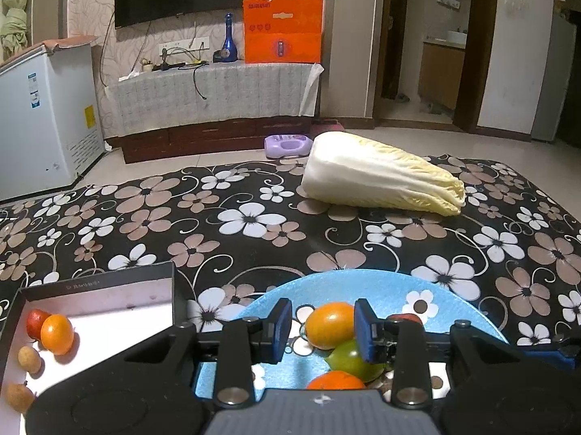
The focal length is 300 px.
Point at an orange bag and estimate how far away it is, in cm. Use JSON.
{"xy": [282, 28], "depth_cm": 129.1}
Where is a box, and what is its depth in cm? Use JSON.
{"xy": [113, 310], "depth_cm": 21.6}
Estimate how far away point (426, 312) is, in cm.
22.1
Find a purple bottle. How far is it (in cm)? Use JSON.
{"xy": [280, 146], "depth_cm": 154.9}
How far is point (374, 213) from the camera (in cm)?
36.6
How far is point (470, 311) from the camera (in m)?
0.202
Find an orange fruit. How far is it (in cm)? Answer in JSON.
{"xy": [329, 325], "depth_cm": 19.3}
